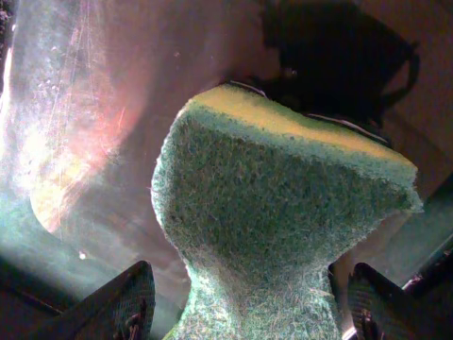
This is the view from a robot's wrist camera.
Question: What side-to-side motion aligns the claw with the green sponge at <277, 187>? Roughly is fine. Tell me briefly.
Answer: Best guess: 7 millimetres right.

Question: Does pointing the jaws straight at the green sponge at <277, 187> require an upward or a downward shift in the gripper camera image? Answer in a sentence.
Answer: The answer is up.

